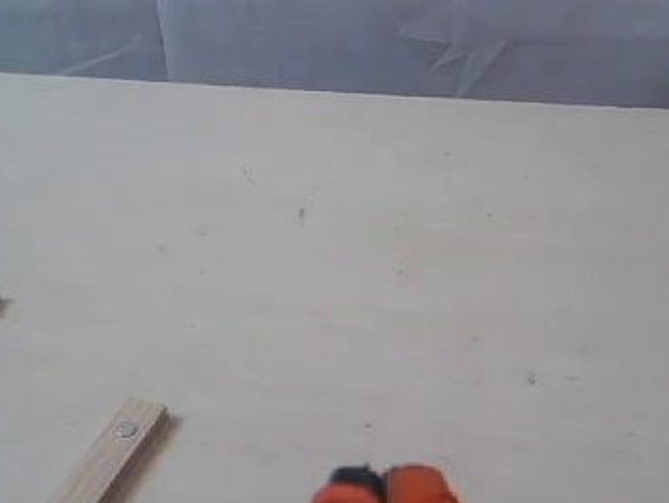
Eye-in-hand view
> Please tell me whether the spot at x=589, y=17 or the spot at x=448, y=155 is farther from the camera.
the spot at x=589, y=17
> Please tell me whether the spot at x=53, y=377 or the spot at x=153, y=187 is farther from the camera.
the spot at x=153, y=187
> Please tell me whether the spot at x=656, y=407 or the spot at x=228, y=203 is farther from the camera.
the spot at x=228, y=203
